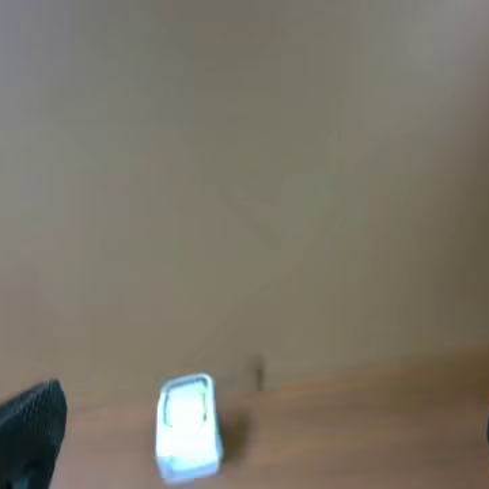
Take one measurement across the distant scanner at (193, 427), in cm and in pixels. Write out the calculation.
Real size ~ 10.2 cm
Edges: (155, 432), (220, 425)
Size in the image = sqrt((220 - 155)**2 + (432 - 425)**2) = 65 px
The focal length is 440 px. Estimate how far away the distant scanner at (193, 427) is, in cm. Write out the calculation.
Distance from the camera = focal length * real size / size in the image = 440 * 10.2 / 65 = 69.0 cm
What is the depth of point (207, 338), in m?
0.798
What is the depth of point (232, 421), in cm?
75.4
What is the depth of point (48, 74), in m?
0.643
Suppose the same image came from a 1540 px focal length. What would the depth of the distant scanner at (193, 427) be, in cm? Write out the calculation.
Distance from the camera = focal length * real size / size in the image = 1540 * 10.2 / 65 = 241.7 cm
